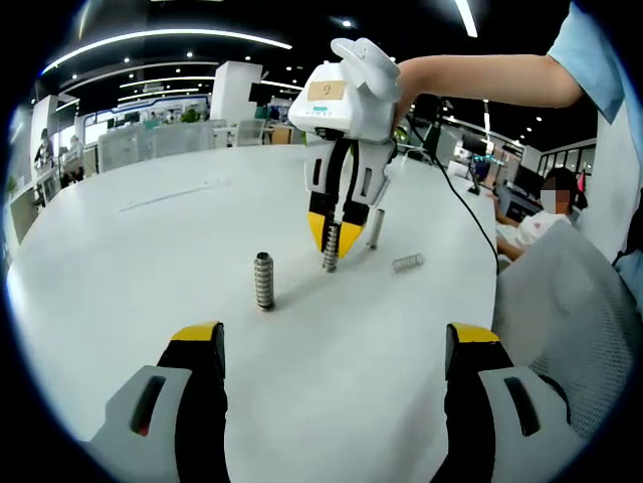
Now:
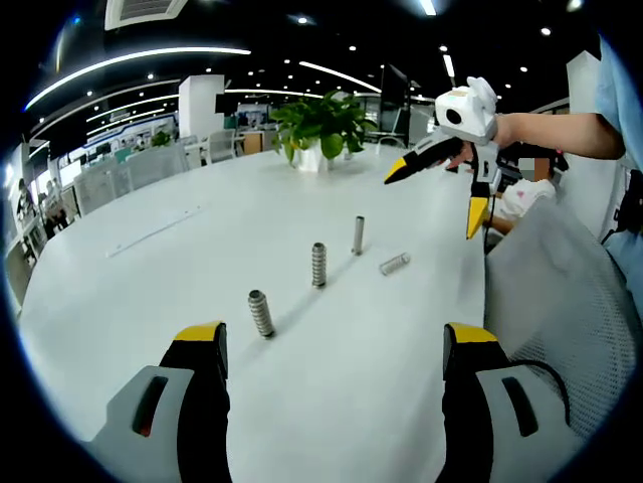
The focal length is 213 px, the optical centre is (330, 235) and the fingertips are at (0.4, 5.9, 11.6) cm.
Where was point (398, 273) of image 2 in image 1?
[410, 273]
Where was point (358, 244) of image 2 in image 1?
[374, 237]
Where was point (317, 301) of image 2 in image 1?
[325, 285]
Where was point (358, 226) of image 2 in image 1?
[377, 219]
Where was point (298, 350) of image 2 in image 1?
[297, 328]
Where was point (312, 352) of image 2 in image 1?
[312, 333]
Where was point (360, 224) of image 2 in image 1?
[379, 217]
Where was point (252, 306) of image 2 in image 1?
[258, 268]
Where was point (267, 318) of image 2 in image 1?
[270, 288]
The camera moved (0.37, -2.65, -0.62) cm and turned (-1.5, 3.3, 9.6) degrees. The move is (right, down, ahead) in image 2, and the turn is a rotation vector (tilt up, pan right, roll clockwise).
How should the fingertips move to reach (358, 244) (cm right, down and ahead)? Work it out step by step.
In image 1: (374, 237)
Lens distortion: small
Without the rotation = (374, 237) rotated by (1.5, -3.3, -9.6) degrees = (361, 225)
Shift in y = 225 - 244 = -19 px
Pixels from centre = 225 - 235 = -10 px
Depth = (focal length · move down - pixels from centre · move ahead) / shift = (213 · (-2.65) - (-10) · (-0.62)) / (-19) = (-564.45 - 6.2) / (-19) = -570.65 / (-19) = 30.0 cm
Right of the camera = (x - centre x) · depth / focal length = (358 - 330) · 30.0 / 213 = 3.9 cm
Down from the camera = (y - centre y) · depth / focal length = (244 - 235) · 30.0 / 213 = 1.3 cm
From the fingertips = (right, down, depth) - fingertips = (3.9, 1.3, 30.0) - (0.4, 5.9, 11.6) = (3.5, -4.6, 18.4) cm
Between the fingers? no
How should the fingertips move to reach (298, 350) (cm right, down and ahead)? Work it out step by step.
In image 1: (297, 328)
Lens distortion: too large to triangulate
Depth ≈ 17.6 cm
Right of the camera ≈ -2.9 cm
Down from the camera ≈ 10.7 cm
From the fingertips = (right, down, depth) - fingertips = (-2.9, 10.7, 17.6) - (0.4, 5.9, 11.6) = (-3.3, 4.8, 6.0) cm
Between the fingers? no
